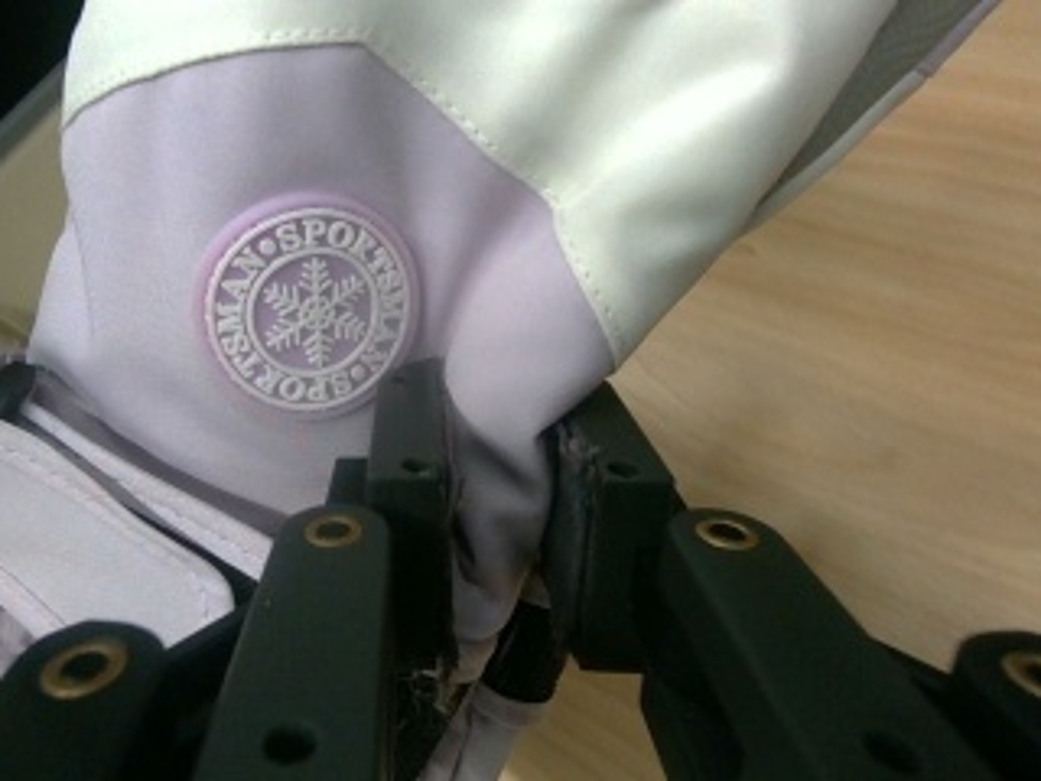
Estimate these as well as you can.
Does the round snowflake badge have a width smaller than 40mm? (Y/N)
Y
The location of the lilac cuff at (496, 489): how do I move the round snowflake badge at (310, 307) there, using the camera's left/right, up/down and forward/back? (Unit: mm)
22mm to the right, 22mm down and 6mm forward
